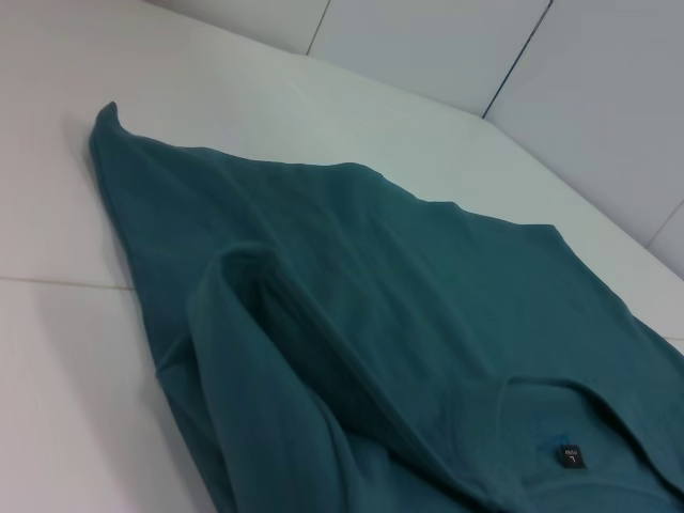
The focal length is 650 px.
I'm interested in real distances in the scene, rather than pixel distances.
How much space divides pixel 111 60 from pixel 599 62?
2.411 ft

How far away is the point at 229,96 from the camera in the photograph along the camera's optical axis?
0.67 metres

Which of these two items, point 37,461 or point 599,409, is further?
point 599,409

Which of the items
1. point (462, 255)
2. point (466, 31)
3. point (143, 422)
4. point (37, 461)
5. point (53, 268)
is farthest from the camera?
point (466, 31)

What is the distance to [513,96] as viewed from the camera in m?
1.12

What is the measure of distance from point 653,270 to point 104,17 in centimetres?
71.8

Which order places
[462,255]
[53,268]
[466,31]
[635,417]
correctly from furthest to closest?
[466,31], [462,255], [635,417], [53,268]

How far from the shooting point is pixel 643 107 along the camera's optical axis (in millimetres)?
941

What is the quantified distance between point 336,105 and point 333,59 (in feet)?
0.62

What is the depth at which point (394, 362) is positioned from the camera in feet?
1.27

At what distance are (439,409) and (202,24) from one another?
2.155ft

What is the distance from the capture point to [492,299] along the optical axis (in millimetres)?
532

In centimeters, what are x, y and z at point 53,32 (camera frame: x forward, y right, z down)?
(59.5, -25.4, -20.7)

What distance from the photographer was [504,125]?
1.13m

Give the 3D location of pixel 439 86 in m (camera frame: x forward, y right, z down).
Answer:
(1.086, 0.174, -0.290)

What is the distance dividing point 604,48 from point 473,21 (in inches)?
7.89

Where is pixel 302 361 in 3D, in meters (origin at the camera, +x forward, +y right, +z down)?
(0.316, -0.016, 0.049)

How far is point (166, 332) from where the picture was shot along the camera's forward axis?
0.32 metres

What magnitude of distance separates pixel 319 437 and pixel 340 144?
476 mm

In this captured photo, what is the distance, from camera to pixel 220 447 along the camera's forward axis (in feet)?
0.89

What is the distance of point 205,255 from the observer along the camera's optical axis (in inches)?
15.53

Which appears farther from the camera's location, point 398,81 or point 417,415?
point 398,81
